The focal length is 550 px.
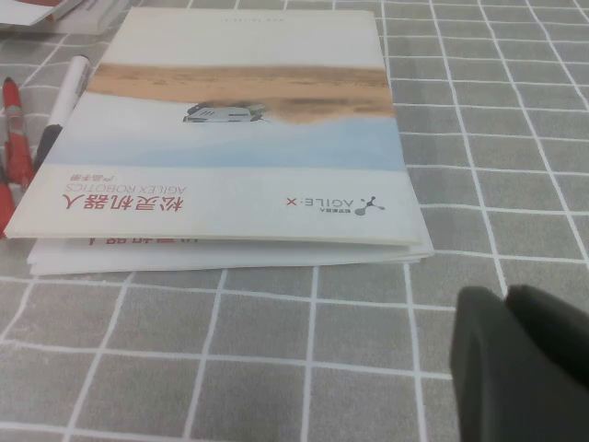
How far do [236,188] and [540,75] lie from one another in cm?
27.9

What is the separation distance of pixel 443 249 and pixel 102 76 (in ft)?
0.850

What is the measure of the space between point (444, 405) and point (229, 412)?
0.297 ft

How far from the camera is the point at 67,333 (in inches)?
10.53

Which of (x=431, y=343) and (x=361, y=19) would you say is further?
(x=361, y=19)

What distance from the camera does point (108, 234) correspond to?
0.283m

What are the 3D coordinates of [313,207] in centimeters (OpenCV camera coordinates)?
(1.4, -1.1, 29.8)

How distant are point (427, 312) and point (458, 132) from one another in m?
0.163

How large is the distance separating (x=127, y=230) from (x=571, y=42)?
16.22 inches

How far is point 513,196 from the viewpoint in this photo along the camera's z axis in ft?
1.096

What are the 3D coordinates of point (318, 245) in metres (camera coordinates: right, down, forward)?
(0.017, 0.010, 0.295)

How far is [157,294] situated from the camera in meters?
0.284

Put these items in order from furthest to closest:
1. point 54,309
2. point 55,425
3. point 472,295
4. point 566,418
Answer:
point 54,309
point 55,425
point 472,295
point 566,418

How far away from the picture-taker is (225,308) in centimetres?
27.6

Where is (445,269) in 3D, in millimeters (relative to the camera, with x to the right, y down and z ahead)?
(83, 22, 292)

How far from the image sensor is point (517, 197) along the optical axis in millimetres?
333

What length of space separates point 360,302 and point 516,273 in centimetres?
8.4

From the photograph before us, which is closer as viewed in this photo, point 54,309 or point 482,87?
point 54,309

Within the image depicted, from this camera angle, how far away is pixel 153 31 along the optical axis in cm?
44.2

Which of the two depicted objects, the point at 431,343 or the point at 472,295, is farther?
the point at 431,343

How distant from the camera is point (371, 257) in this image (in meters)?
0.293

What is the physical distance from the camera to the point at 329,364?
252 millimetres

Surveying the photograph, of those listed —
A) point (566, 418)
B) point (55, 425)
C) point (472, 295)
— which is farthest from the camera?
point (55, 425)
